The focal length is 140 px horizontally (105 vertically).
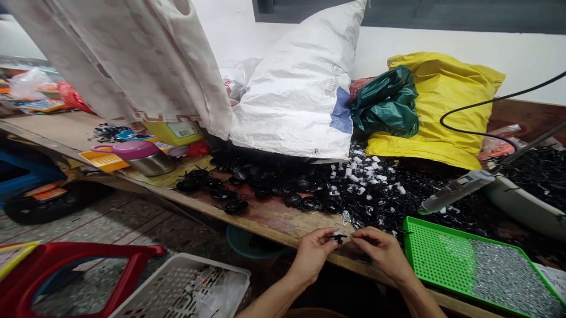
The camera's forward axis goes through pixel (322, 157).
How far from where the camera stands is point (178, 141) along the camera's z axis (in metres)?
0.395

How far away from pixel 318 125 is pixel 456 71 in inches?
19.57

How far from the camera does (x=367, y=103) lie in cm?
50.0

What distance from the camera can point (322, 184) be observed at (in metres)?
0.437

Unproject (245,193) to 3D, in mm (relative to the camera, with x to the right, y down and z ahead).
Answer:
(-220, 136, 402)

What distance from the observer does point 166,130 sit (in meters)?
0.364

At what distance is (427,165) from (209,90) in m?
0.666

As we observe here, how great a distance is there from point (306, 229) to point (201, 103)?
0.483m

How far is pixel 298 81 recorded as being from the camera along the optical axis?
441mm

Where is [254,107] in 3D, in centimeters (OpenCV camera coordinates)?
(-20.6, -20.0, 42.7)

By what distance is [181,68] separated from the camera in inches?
10.93

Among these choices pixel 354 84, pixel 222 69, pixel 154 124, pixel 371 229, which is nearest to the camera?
pixel 371 229

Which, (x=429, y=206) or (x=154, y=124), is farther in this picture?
(x=154, y=124)

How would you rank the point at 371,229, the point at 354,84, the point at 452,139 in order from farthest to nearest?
1. the point at 354,84
2. the point at 452,139
3. the point at 371,229

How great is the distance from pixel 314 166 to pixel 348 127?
0.696 ft

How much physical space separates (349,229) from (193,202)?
415 millimetres

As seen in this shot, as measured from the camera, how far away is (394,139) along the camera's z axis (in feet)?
1.638

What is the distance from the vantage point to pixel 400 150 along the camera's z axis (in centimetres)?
45.9

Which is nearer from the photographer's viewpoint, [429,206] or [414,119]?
[429,206]

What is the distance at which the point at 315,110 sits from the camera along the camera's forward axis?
0.462 m

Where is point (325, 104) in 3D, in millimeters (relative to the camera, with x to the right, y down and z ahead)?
(9, -228, 456)

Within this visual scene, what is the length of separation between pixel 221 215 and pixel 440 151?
640 millimetres

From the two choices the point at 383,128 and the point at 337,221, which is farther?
the point at 383,128
